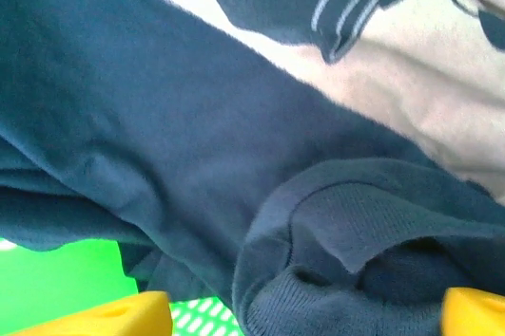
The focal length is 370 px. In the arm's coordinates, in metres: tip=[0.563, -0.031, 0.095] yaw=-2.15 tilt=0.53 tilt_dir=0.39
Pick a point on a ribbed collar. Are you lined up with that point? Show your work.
Ribbed collar: pixel (381, 318)
Spot straight below the gripper: (305, 308)
Offset right in the image ~ 0.017 m
Offset up in the image ~ -0.002 m
Image right, in the arm's axes = (cos(yaw), sin(yaw)) = (cos(-2.15), sin(-2.15)) = (-0.547, -0.837)
Image up, in the arm's axes = (-sin(yaw), cos(yaw)) = (0.837, -0.547)
Move = offset right * image right + offset up * image up = 0.017 * (-0.547, -0.837) + (-0.002) * (0.837, -0.547) = (-0.011, -0.013) m
Target = tip + move = (0.563, -0.031) + (-0.011, -0.013) = (0.552, -0.044) m
Distance to move = sqrt((-0.011)**2 + (-0.013)**2) = 0.017 m
Lined up (within 0.02 m)? 0.017 < 0.02, so yes
